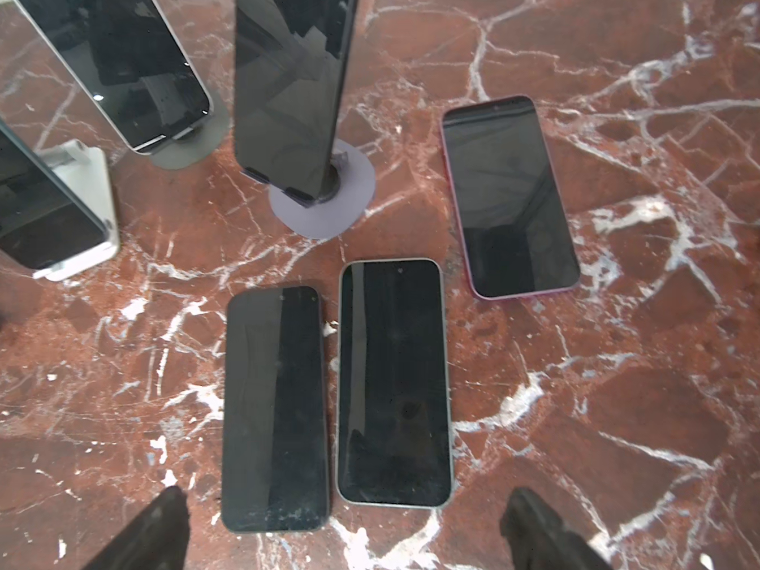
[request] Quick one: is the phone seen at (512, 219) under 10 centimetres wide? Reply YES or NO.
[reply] YES
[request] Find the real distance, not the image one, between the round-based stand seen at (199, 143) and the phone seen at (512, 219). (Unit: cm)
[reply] 26.8 centimetres
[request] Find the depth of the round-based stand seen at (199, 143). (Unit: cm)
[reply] 34.0 centimetres
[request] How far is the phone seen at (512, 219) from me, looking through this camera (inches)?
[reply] 10.6 inches
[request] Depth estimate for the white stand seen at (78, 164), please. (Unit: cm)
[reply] 34.3 centimetres
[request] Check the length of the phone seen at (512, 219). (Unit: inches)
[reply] 5.7 inches
